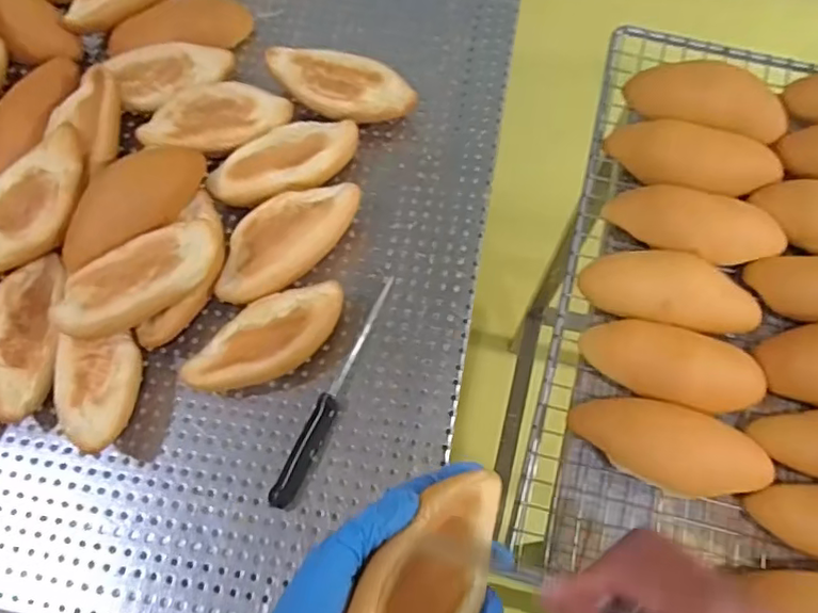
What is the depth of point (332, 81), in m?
0.59
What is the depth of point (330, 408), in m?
0.52
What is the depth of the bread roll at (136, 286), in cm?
51.5
